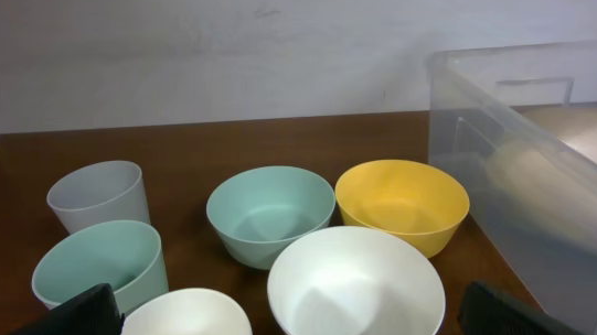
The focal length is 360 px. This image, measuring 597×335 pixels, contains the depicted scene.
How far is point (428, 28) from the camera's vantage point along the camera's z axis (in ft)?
1.799

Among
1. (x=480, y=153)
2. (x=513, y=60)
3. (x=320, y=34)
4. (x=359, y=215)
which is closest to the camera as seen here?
(x=480, y=153)

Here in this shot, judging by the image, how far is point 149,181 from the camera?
469 mm

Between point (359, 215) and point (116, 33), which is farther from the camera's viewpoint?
point (116, 33)

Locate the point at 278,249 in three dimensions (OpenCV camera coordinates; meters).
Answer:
(-0.016, 0.067, 0.289)

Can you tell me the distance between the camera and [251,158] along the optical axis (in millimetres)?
507

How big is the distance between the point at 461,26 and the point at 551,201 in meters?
0.401

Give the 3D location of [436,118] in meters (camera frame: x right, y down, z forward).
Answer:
(0.149, -0.053, 0.390)

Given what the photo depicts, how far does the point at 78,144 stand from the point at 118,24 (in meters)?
0.203

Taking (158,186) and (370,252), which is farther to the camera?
(158,186)

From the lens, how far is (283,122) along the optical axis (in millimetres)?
604

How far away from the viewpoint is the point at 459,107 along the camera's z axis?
0.333m

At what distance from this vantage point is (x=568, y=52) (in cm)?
41.2

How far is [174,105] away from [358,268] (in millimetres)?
456

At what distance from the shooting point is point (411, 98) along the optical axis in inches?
23.83

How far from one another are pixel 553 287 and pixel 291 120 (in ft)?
1.442

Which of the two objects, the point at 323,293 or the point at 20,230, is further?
the point at 20,230

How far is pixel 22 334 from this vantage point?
6.5cm

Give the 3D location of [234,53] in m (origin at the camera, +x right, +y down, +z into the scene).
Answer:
(-0.101, -0.180, 0.568)

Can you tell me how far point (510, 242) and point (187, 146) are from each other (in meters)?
0.441

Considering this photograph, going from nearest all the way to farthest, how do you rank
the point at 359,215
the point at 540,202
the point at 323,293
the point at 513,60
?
the point at 540,202 → the point at 323,293 → the point at 359,215 → the point at 513,60

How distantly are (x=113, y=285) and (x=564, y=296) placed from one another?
32.9cm

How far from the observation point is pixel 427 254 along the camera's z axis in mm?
308
